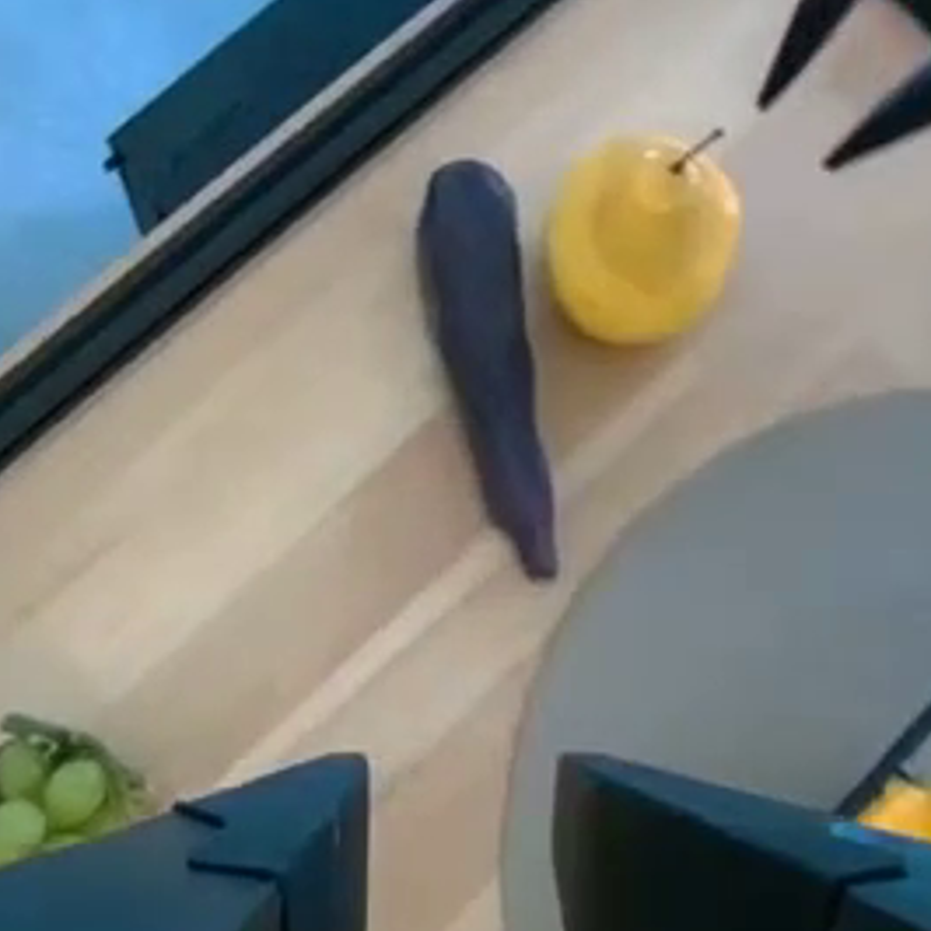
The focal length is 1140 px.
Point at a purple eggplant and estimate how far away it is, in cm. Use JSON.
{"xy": [467, 232], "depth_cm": 43.1}
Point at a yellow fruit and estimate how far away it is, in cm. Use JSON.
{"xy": [645, 218], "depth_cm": 39.1}
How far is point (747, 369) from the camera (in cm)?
45.5
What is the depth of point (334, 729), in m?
0.421
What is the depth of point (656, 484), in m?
0.444
